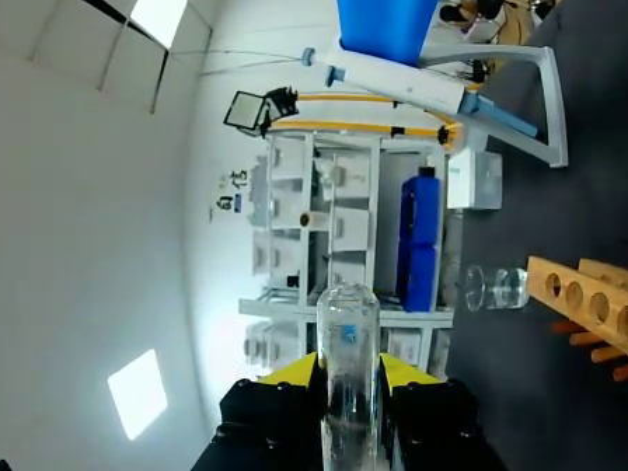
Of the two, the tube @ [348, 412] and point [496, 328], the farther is point [496, 328].
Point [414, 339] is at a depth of 185 centimeters.
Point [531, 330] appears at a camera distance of 30 centimeters.
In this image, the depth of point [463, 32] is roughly 172 centimeters.
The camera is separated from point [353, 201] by 187 centimeters.
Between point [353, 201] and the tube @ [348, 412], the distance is 180 centimeters.
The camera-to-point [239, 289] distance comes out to 254 centimeters.
